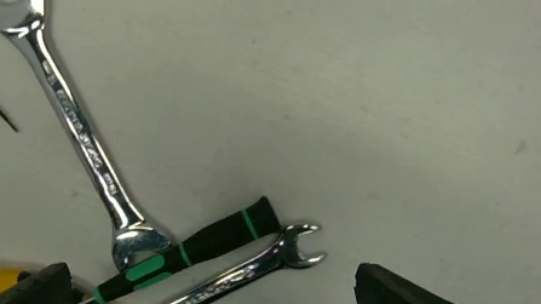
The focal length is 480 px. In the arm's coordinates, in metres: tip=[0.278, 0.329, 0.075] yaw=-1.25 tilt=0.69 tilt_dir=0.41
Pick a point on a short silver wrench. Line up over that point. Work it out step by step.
Short silver wrench: pixel (201, 291)
Going straight down, the gripper lands at: (223, 229)
Offset right in the image ~ -0.012 m
Offset up in the image ~ -0.034 m
Image right, in the arm's axes = (cos(yaw), sin(yaw)) = (cos(-1.25), sin(-1.25)) = (0.315, -0.949)
Image up, in the arm's axes = (-sin(yaw), cos(yaw)) = (0.949, 0.315)
Move = offset right * image right + offset up * image up = -0.012 * (0.315, -0.949) + (-0.034) * (0.949, 0.315) = (-0.036, 0.001) m
Target = tip + move = (0.278, 0.329) + (-0.036, 0.001) = (0.242, 0.330) m
Distance to move = sqrt((-0.036)**2 + 0.001**2) = 0.036 m
Already lined up (within 0.02 m)? 0.036 >= 0.02, so no
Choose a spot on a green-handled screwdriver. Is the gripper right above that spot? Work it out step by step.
Green-handled screwdriver: pixel (186, 248)
Going straight down, the gripper lands at: (223, 229)
Offset right in the image ~ -0.018 m
Offset up in the image ~ -0.009 m
Image right, in the arm's axes = (cos(yaw), sin(yaw)) = (cos(-1.25), sin(-1.25)) = (0.315, -0.949)
Image up, in the arm's axes = (-sin(yaw), cos(yaw)) = (0.949, 0.315)
Move = offset right * image right + offset up * image up = -0.018 * (0.315, -0.949) + (-0.009) * (0.949, 0.315) = (-0.014, 0.014) m
Target = tip + move = (0.278, 0.329) + (-0.014, 0.014) = (0.264, 0.343) m
Distance to move = sqrt((-0.014)**2 + 0.014**2) = 0.01980 m
Lined up (within 0.02 m)? 0.01980 < 0.02, so yes
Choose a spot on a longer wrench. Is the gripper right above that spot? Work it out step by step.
Longer wrench: pixel (72, 119)
Going straight down, the gripper lands at: (223, 229)
Offset right in the image ~ -0.073 m
Offset up in the image ~ 0.052 m
Image right, in the arm's axes = (cos(yaw), sin(yaw)) = (cos(-1.25), sin(-1.25)) = (0.315, -0.949)
Image up, in the arm's axes = (-sin(yaw), cos(yaw)) = (0.949, 0.315)
Move = offset right * image right + offset up * image up = -0.073 * (0.315, -0.949) + 0.052 * (0.949, 0.315) = (0.026, 0.086) m
Target = tip + move = (0.278, 0.329) + (0.026, 0.086) = (0.304, 0.415) m
Distance to move = sqrt(0.026**2 + 0.086**2) = 0.090 m
Lined up (within 0.02 m)? 0.090 >= 0.02, so no
